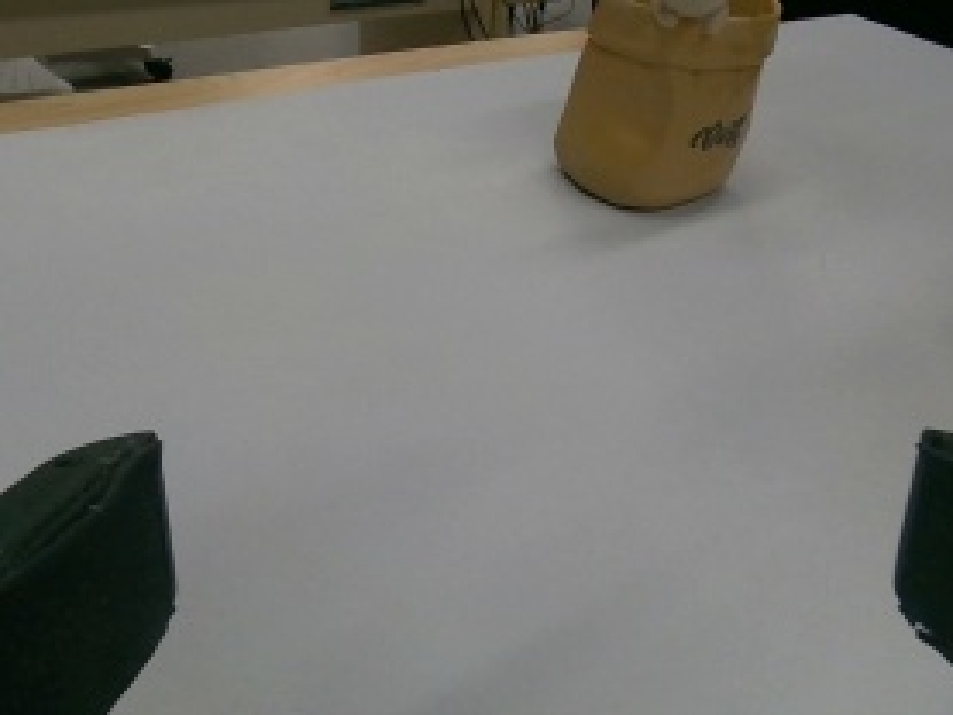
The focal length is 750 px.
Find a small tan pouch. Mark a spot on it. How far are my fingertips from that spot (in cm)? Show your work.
Where the fingertips would meet: pixel (518, 462), depth ≈ 11.4 cm
Small tan pouch: pixel (665, 84), depth ≈ 28.9 cm
Forward = object depth - fingertip depth = 28.9 - 11.4 = 17.5 cm
Right of the fingertips ≈ 7.2 cm
Down from the fingertips ≈ -13.5 cm
Distance = √(forward² + right² + down²) = √(17.5² + 7.2² + (-13.5)²) = 23.2 cm
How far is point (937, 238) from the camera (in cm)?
32.8
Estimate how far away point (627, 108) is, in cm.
30.0
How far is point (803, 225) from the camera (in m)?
0.33
